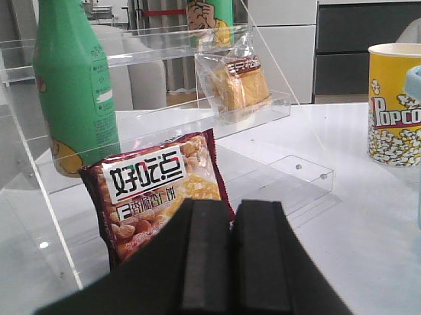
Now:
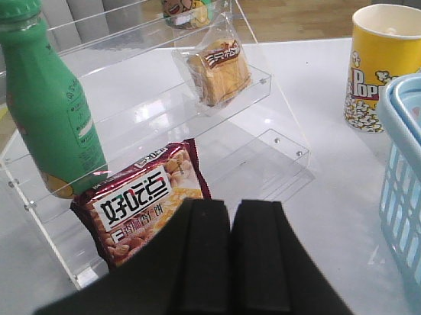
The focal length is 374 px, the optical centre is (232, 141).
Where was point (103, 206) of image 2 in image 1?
[112, 173]
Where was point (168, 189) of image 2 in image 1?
[183, 173]
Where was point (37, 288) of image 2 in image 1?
[23, 290]
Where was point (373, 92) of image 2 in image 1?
[396, 119]
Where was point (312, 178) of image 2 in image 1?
[339, 201]
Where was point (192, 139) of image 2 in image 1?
[211, 130]
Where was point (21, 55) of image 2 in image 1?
[55, 4]
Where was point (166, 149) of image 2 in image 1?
[183, 135]
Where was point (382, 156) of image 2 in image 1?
[413, 184]
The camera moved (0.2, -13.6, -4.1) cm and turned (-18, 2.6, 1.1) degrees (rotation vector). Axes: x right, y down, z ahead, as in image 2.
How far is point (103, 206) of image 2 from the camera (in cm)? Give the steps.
Same point in image 1: (112, 173)
Lens distortion: small
Without the rotation = (112, 173) rotated by (18, -2.6, -1.1) degrees = (89, 56)
Shift in y = 56 − 206 = -150 px
Pixels from centre = 56 − 141 = -85 px
Depth = (focal length × move down − pixels from centre × move ahead) / shift = (374 × (-13.6) − (-85) × (-4.1)) / (-150) = (-5086.4 − 348.5) / (-150) = -5434.9 / (-150) = 36.2 cm
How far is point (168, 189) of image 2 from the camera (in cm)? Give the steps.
Same point in image 1: (183, 173)
Lens distortion: small
Without the rotation = (183, 173) rotated by (18, -2.6, -1.1) degrees = (164, 55)
Shift in y = 55 − 189 = -134 px
Pixels from centre = 55 − 141 = -86 px
Depth = (focal length × move down − pixels from centre × move ahead) / shift = (374 × (-13.6) − (-86) × (-4.1)) / (-134) = (-5086.4 − 352.6) / (-134) = -5439 / (-134) = 40.6 cm
